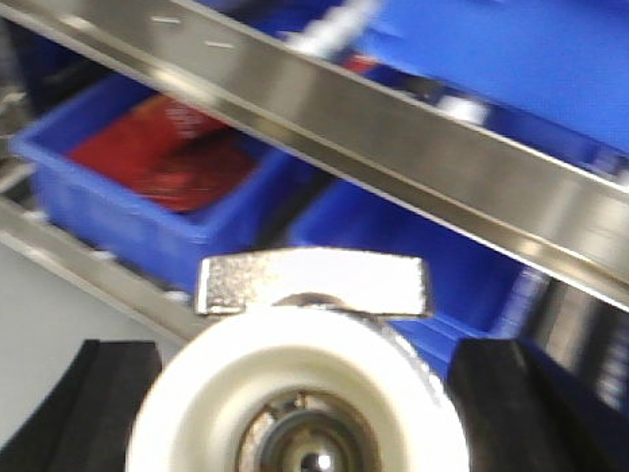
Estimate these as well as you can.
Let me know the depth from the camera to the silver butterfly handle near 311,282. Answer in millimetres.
123
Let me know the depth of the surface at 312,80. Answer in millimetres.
536
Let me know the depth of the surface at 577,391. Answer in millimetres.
98
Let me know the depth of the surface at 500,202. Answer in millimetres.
517
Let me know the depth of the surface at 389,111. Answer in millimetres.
512
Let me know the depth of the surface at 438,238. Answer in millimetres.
1118
